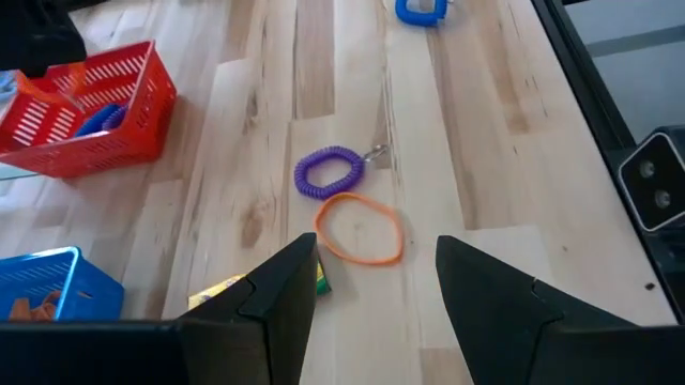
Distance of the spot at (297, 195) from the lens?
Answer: 273 mm
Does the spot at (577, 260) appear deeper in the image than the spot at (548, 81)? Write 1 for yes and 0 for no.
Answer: 0
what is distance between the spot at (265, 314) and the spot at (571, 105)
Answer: 276 mm
